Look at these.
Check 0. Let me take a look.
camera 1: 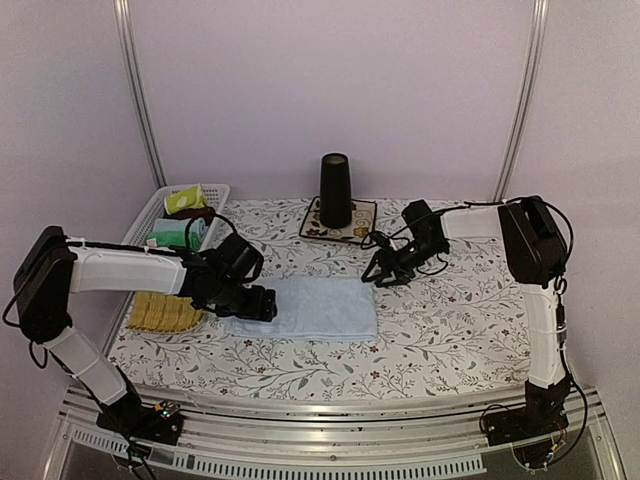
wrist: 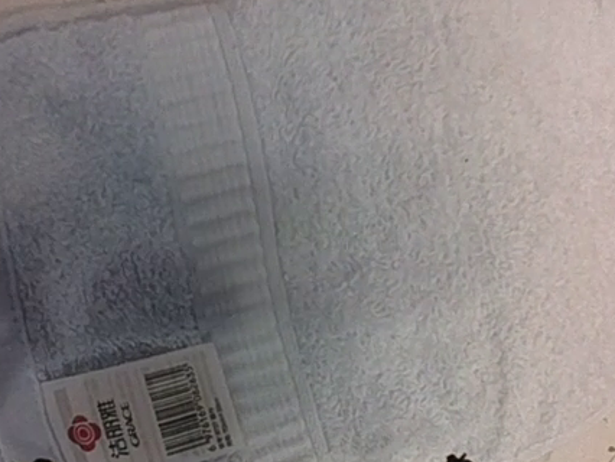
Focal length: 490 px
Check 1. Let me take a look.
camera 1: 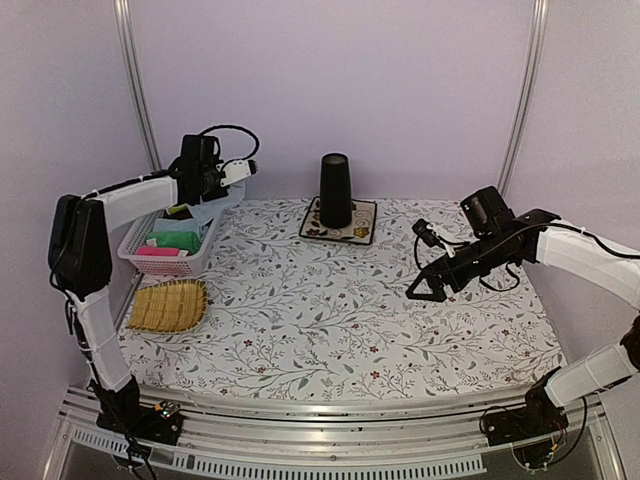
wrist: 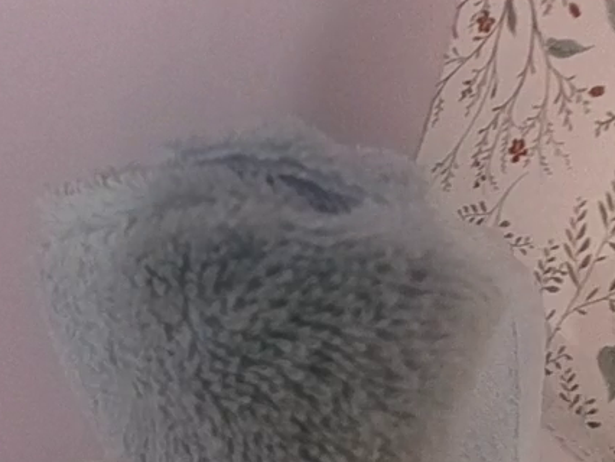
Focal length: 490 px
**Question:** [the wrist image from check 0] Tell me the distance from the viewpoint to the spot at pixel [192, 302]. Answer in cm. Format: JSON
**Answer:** {"answer_cm": 12.1}

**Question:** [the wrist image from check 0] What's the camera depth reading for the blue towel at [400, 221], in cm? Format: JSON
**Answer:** {"answer_cm": 13.2}

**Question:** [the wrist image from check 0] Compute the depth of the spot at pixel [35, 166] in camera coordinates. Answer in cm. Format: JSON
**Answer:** {"answer_cm": 11.3}

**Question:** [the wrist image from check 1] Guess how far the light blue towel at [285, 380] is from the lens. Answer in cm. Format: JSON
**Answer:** {"answer_cm": 6.1}

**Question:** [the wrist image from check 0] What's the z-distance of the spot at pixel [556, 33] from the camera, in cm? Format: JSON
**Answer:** {"answer_cm": 15.3}

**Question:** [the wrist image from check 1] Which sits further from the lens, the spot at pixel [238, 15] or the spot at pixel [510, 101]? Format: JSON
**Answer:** {"answer": "spot at pixel [510, 101]"}

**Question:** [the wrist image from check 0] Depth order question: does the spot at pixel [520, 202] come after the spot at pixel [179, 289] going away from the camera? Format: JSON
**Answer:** {"answer": true}

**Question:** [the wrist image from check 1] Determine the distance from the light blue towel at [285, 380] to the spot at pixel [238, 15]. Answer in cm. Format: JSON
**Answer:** {"answer_cm": 23.9}

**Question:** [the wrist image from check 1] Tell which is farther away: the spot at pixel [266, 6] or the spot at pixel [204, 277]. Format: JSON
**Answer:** {"answer": "spot at pixel [266, 6]"}

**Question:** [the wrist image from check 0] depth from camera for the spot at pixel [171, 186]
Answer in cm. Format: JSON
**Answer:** {"answer_cm": 11.9}

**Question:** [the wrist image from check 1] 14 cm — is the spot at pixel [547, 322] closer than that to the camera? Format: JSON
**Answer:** {"answer": false}

